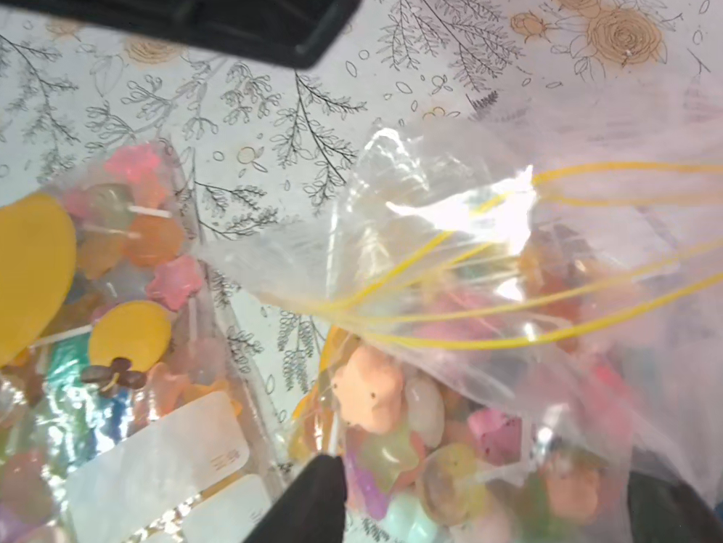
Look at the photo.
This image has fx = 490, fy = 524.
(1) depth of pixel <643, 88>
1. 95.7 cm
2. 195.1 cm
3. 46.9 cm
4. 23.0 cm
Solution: 4
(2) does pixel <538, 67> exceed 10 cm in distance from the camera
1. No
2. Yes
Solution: 2
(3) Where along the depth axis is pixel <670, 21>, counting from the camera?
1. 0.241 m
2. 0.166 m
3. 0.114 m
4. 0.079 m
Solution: 1
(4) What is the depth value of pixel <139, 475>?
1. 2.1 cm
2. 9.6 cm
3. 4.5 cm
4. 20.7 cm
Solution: 4
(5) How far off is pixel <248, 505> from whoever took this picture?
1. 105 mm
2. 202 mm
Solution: 2
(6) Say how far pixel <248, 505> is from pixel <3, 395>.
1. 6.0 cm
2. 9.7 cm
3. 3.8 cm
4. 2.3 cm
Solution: 2
